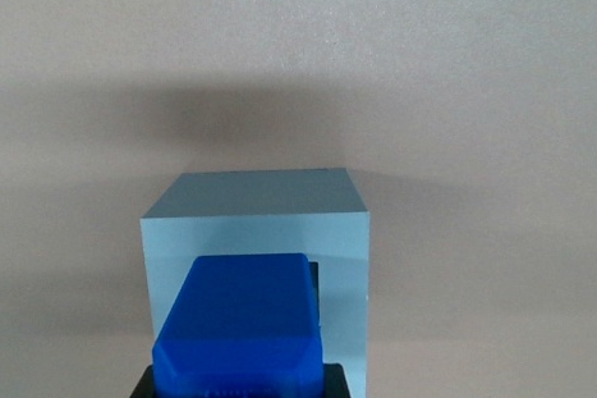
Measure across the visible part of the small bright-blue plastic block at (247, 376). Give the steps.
Real span ≈ 4.6 cm
Edges: (155, 381), (322, 373)
Apparent span = √((322 − 155)² + (381 − 373)²) = 167 px
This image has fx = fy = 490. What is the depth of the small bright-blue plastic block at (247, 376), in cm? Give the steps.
Depth = focal length × real span ÷ apparent span = 490 × 4.6 ÷ 167 = 13.5 cm
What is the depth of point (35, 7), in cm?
24.4
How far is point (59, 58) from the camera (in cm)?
25.1
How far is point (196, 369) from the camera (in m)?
0.132
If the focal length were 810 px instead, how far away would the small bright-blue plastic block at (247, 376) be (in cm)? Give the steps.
Depth = focal length × real span ÷ apparent span = 810 × 4.6 ÷ 167 = 22.3 cm
